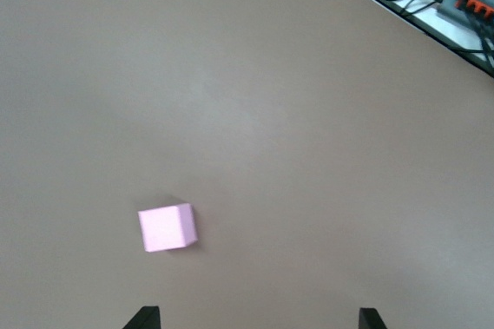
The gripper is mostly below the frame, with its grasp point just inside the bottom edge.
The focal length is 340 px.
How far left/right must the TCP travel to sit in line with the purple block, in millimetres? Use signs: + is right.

-157

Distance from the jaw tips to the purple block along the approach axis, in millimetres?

336

